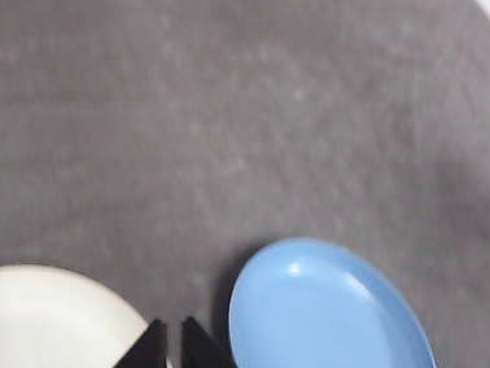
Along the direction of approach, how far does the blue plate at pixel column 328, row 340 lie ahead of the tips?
0.325 m
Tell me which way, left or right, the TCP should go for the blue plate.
Right
